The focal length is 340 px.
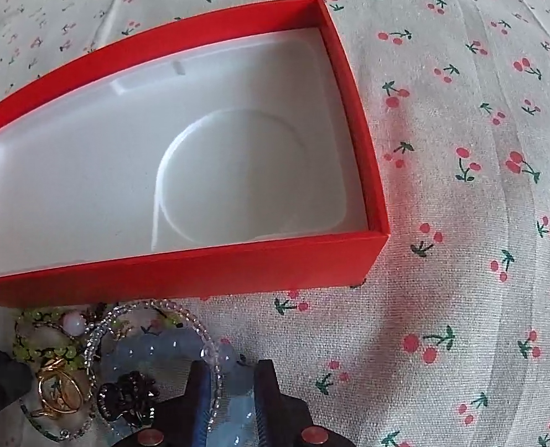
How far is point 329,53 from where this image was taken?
0.350 ft

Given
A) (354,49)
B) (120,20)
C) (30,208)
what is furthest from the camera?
(120,20)

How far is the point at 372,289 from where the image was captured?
0.401 ft

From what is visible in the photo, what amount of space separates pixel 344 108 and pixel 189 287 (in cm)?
7.7

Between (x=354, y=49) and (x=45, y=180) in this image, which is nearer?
(x=45, y=180)

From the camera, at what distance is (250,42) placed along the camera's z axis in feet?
0.389

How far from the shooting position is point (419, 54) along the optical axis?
0.498 feet

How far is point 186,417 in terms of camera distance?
77 mm

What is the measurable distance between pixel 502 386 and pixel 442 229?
0.214ft

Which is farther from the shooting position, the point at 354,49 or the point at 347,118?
the point at 354,49

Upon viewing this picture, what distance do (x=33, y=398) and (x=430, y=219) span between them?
0.205 meters

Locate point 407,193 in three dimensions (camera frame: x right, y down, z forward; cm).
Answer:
(5.3, -1.4, 12.9)

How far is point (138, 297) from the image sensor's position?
12.6 cm

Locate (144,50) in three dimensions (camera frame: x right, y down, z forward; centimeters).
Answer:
(-4.9, -7.3, 11.8)

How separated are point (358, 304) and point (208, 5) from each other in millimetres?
193

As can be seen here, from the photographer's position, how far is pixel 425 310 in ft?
0.367

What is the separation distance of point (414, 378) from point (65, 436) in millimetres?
159

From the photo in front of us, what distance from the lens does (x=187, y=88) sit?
4.82 inches

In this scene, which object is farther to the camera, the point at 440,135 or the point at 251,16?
the point at 440,135

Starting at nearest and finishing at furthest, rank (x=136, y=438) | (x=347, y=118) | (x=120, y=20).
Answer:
(x=136, y=438)
(x=347, y=118)
(x=120, y=20)

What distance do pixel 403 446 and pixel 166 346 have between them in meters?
0.102

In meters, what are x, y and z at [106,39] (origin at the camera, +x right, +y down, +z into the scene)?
(-0.110, -0.135, 0.192)

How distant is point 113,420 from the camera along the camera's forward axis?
0.367 ft
